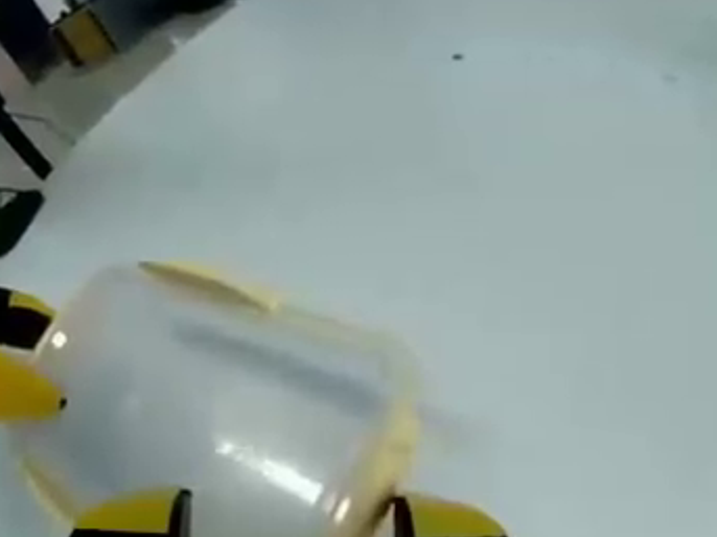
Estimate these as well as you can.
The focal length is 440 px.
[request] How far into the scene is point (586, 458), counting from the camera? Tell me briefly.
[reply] Looking through the camera, point (586, 458) is about 15.8 centimetres away.
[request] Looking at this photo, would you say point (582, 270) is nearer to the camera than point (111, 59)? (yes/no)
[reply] Yes
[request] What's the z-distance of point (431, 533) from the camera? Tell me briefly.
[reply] Point (431, 533) appears at a camera distance of 8.3 centimetres.
